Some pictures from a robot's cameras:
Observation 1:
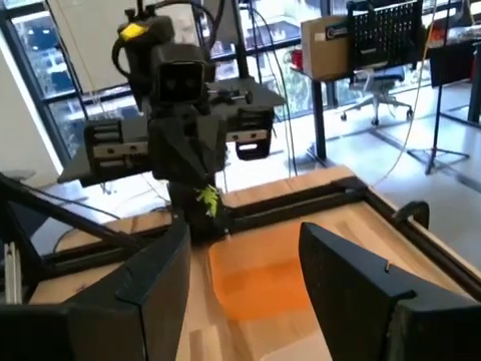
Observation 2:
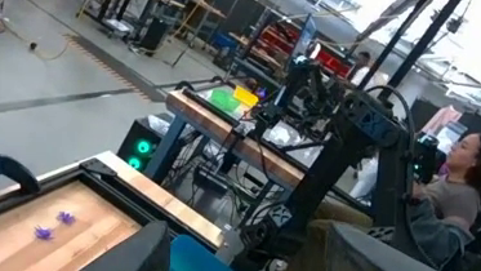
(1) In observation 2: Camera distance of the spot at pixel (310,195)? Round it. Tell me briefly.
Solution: Maybe 71 cm.
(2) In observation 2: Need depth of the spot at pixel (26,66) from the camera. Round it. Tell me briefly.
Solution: The spot at pixel (26,66) sits about 351 cm away.
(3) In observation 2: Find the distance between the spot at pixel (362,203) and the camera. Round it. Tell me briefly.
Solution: It's roughly 189 cm from the lens.
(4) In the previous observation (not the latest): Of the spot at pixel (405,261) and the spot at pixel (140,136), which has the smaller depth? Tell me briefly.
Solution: The spot at pixel (140,136) is closer.
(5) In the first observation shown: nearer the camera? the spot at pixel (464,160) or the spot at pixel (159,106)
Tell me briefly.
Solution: Closer: the spot at pixel (159,106)
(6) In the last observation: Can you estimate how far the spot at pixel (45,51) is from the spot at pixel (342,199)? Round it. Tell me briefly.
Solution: Around 344 cm, point to point.
